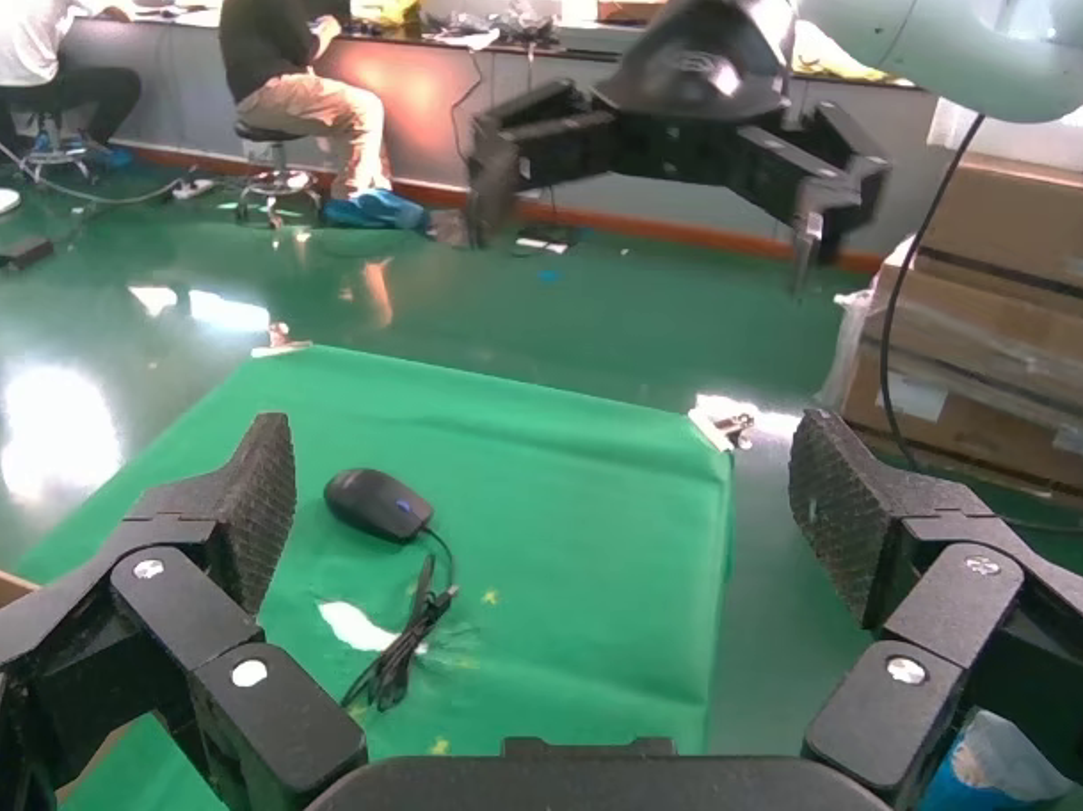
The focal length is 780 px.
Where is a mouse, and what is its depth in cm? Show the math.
Pixel: (370, 500)
Endpoints: (331, 480), (424, 527)
Size in pixels = √((424 − 331)² + (527 − 480)²) = 104 px
Real size ≈ 9.9 cm
Depth = focal length × real size ÷ size in pixels = 780 × 9.9 ÷ 104 = 74.2 cm
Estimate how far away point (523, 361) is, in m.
2.489
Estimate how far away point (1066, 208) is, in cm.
162.7
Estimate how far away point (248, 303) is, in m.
2.801
